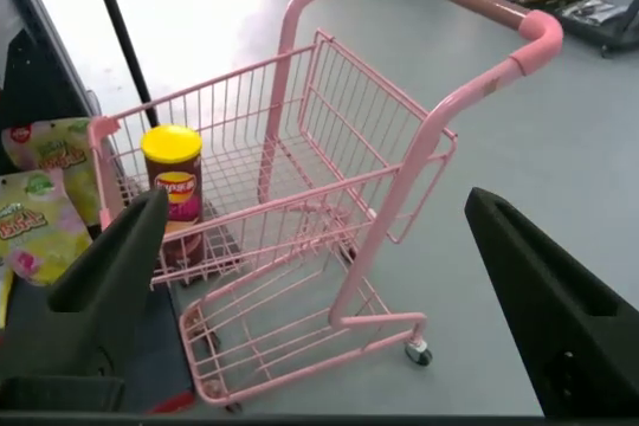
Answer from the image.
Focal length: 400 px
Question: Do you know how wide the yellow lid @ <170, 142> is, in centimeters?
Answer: 7.3 centimeters

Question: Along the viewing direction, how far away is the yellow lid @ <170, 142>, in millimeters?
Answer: 467 millimeters

